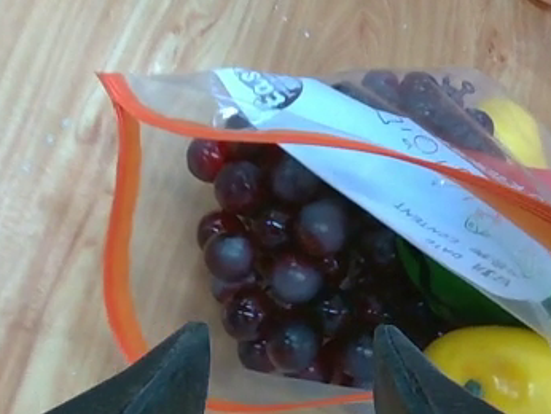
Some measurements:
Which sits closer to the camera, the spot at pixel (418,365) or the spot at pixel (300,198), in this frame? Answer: The spot at pixel (418,365)
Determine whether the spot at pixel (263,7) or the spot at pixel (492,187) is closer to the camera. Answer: The spot at pixel (492,187)
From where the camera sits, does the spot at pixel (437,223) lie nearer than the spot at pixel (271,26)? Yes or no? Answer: Yes
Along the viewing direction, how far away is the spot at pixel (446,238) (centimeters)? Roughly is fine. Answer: 18 cm
